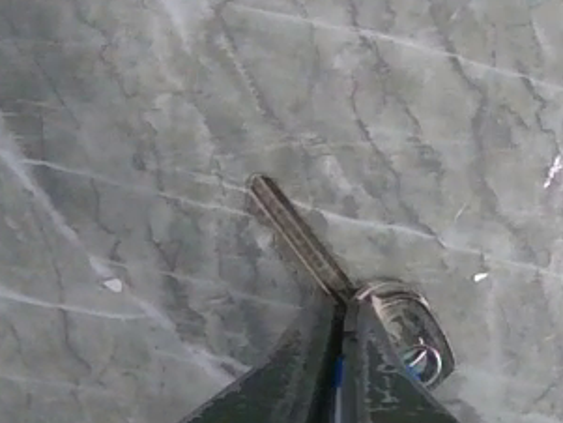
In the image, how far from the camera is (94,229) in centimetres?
15.5

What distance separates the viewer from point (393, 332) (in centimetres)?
15.4

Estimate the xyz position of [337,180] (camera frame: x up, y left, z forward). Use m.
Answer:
(0.006, -0.011, 0.153)

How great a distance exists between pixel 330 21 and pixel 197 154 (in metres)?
0.035

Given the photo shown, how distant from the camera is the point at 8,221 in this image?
0.156 meters

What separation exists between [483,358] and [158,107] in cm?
7.8

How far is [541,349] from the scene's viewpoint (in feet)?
0.504

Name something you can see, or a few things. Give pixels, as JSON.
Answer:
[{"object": "small split ring", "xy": [418, 337]}]

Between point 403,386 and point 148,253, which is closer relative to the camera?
point 403,386

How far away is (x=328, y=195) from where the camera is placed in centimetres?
15.3

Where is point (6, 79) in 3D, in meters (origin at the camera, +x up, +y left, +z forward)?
(0.024, 0.049, 0.154)

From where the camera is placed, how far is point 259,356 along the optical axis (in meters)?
0.156

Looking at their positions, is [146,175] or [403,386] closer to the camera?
[403,386]

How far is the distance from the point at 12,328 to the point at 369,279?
0.222 feet

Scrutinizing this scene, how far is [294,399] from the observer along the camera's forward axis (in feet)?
0.313

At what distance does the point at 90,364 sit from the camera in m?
0.158

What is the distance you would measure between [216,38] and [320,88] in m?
0.021
